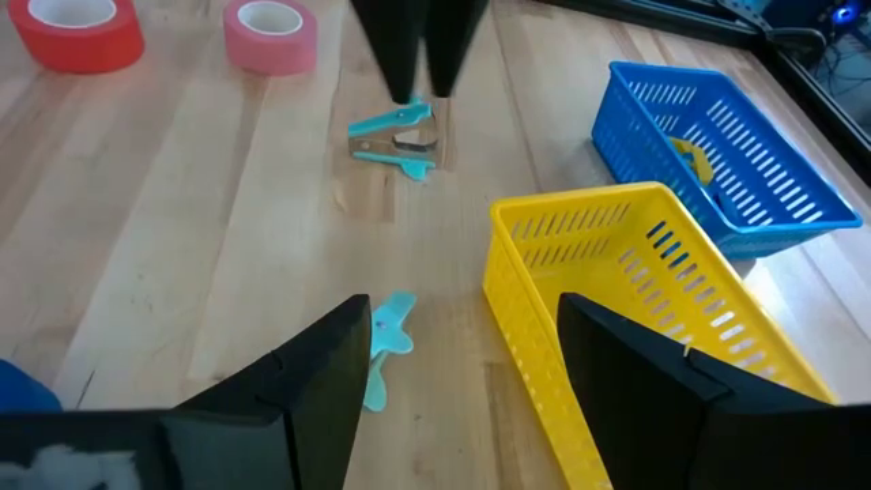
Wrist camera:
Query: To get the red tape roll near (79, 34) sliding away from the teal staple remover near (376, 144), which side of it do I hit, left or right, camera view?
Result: right
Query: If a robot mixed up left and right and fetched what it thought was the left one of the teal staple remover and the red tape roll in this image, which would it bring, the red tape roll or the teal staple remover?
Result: the teal staple remover
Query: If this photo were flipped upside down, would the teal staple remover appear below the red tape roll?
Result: no
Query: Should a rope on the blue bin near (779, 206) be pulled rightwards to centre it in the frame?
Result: no
